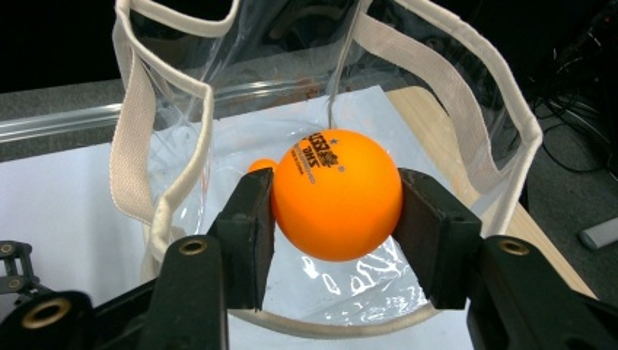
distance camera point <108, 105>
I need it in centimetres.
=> Close to 121.2 cm.
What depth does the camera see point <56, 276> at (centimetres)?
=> 28.9 cm, roughly.
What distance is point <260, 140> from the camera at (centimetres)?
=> 40.1 cm from the camera.
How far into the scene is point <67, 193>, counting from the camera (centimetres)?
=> 33.1 cm, roughly.
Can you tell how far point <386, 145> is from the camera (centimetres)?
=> It's 42.9 cm away.
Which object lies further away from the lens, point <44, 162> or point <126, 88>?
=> Point <44, 162> is farther.
